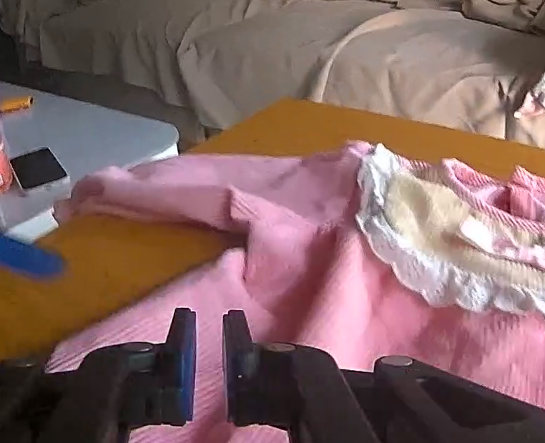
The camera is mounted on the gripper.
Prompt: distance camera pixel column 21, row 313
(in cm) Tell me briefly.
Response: 32.3 centimetres.

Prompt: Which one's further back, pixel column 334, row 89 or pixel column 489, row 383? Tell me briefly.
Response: That's pixel column 334, row 89.

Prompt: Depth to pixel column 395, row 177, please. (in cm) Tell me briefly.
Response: Roughly 40.1 centimetres from the viewpoint.

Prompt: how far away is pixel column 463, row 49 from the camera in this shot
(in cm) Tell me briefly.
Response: Roughly 110.4 centimetres.

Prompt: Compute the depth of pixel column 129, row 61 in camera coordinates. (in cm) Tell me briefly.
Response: Its depth is about 168.4 centimetres.

